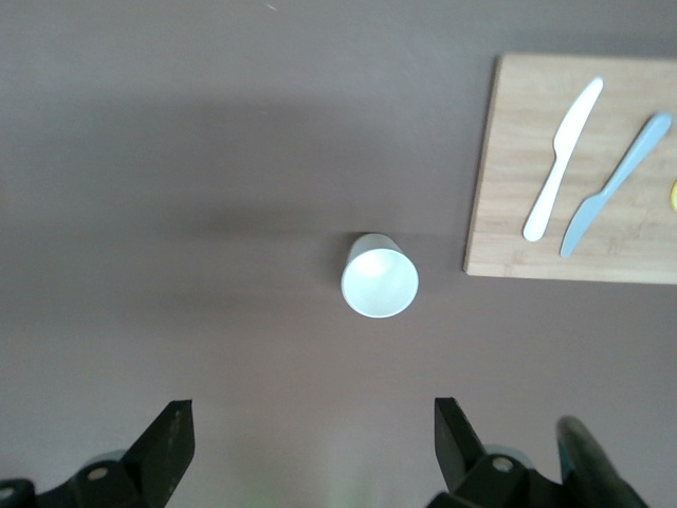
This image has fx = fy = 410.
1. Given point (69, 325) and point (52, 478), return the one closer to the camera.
point (69, 325)
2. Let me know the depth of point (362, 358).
0.538 m
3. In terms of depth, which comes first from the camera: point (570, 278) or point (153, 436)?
point (153, 436)
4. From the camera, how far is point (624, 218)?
0.457 m
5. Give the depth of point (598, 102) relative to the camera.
0.413 m
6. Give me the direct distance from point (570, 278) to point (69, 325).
0.625 m
